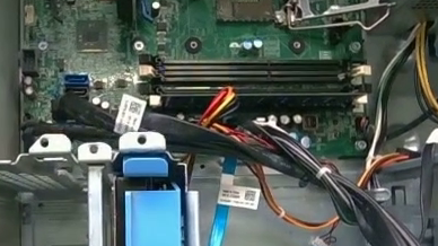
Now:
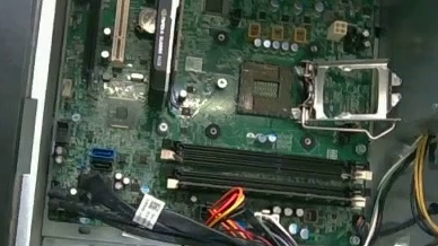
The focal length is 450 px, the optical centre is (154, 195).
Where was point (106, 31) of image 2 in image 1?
out of view
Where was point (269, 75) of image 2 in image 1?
out of view
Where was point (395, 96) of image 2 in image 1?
out of view
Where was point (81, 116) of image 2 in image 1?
[49, 44]
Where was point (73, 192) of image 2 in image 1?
[49, 122]
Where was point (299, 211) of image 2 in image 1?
[297, 118]
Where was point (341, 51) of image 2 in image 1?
out of view
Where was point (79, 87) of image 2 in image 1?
[43, 14]
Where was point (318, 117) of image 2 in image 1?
[305, 16]
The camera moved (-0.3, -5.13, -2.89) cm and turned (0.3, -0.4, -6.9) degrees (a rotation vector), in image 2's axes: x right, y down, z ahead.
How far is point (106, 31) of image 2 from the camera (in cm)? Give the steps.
Match in image 1: out of view, so can't triangulate
Estimated depth ≈ 33.4 cm
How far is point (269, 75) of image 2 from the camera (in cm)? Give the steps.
Match in image 1: out of view, so can't triangulate
Estimated depth ≈ 35.1 cm
